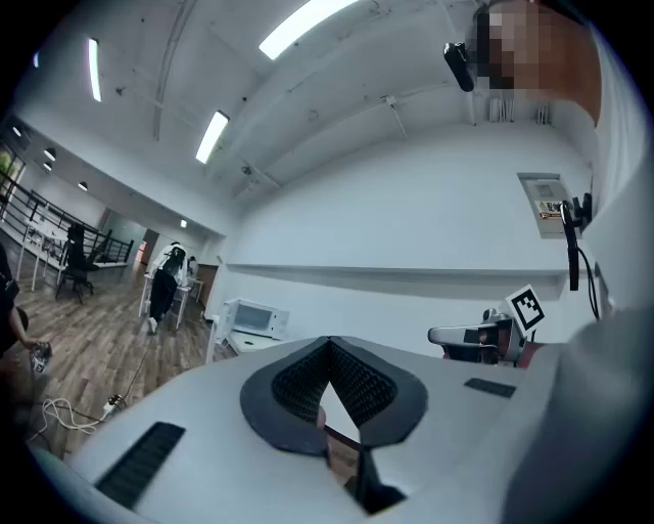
How far does the surface at 363,257 lie from the point of view of this shot? Answer in feet. Tell me briefly.
Answer:
Close to 3.6 ft.
In terms of distance to the camera, which is greater: the surface at 324,326 or the surface at 390,316? Answer in a sentence.
Answer:
The surface at 324,326 is the farther one.
camera distance: the surface at 259,189 less than the surface at 257,276?
Answer:
No.
How much distance separates the camera from the surface at 404,301? Answer in feet. Tell me briefly.
Answer:
3.0 ft.
Need depth of the surface at 314,182 from the camera. Answer in feet. Answer in a sentence.
Answer:
The surface at 314,182 sits about 6.3 ft away.
Say how far the surface at 314,182 is from the surface at 324,326. Answer in feet. Tell me briefly.
Answer:
Estimated: 5.7 ft.
distance from the surface at 363,257 to the surface at 390,316? Answer in feet. Tell me briefly.
Answer:
Just about 1.5 ft.
